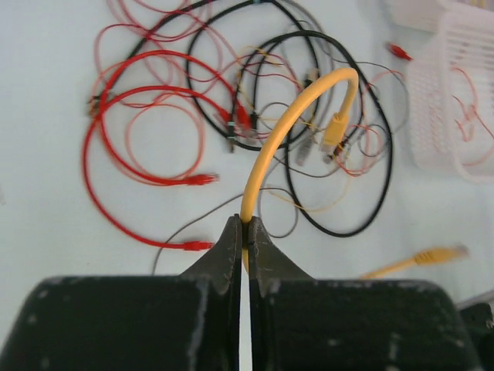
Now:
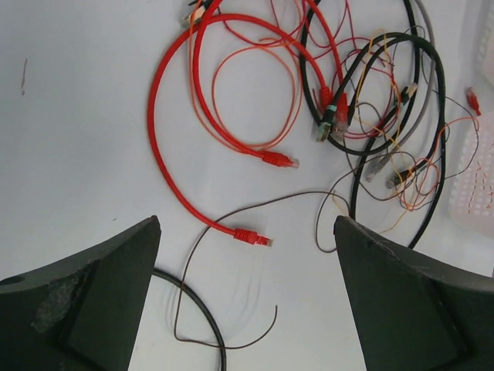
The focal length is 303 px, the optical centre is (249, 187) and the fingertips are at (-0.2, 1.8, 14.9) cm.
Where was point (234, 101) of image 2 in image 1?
[148, 151]
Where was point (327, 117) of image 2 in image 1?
[230, 131]
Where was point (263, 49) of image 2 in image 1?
[158, 104]
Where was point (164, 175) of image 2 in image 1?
[112, 222]
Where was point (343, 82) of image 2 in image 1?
[234, 98]
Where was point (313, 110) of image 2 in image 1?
[220, 130]
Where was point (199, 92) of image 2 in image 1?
[118, 156]
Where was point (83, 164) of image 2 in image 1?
[52, 233]
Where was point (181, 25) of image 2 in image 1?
[90, 117]
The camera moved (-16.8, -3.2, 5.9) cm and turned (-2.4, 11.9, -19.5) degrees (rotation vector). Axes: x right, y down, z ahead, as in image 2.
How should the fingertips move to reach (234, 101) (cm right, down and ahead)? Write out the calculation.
In image 1: (148, 151)
Lens distortion: small
With the camera's turn undone = (148, 151) rotated by (2.4, -11.9, 19.5) degrees = (95, 88)
Parallax in x = 95 - 234 = -139 px
Pixels from centre = 95 - 249 = -154 px
Depth = (focal length * move right - pixels from centre * move ahead) / parallax = (303 * (-16.8) - (-154) * 5.9) / (-139) = (-5090.4 - (-908.6)) / (-139) = -4181.8 / (-139) = 30.1 cm
Right of the camera = (x - centre x) * depth / focal length = (234 - 249) * 30.1 / 303 = -1.5 cm
Down from the camera = (y - centre y) * depth / focal length = (101 - 187) * 30.1 / 303 = -8.5 cm
Offset = (right, down, depth) - fingertips = (-1.5, -8.5, 30.1) - (-0.2, 1.8, 14.9) = (-1.3, -10.3, 15.2) cm
Would the fingertips close on that exact spot? no
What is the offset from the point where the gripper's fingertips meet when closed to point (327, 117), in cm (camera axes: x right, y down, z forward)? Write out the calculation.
In image 1: (230, 131)
Lens distortion: small
With the camera's turn undone = (230, 131) rotated by (2.4, -11.9, 19.5) degrees = (189, 102)
Parallax in x = 189 - 327 = -138 px
Pixels from centre = 189 - 249 = -60 px
Depth = (focal length * move right - pixels from centre * move ahead) / parallax = (303 * (-16.8) - (-60) * 5.9) / (-138) = (-5090.4 - (-354)) / (-138) = -4736.4 / (-138) = 34.3 cm
Right of the camera = (x - centre x) * depth / focal length = (327 - 249) * 34.3 / 303 = 8.8 cm
Down from the camera = (y - centre y) * depth / focal length = (117 - 187) * 34.3 / 303 = -7.9 cm
Offset = (right, down, depth) - fingertips = (8.8, -7.9, 34.3) - (-0.2, 1.8, 14.9) = (9.0, -9.7, 19.4) cm
Would the fingertips close on that exact spot? no
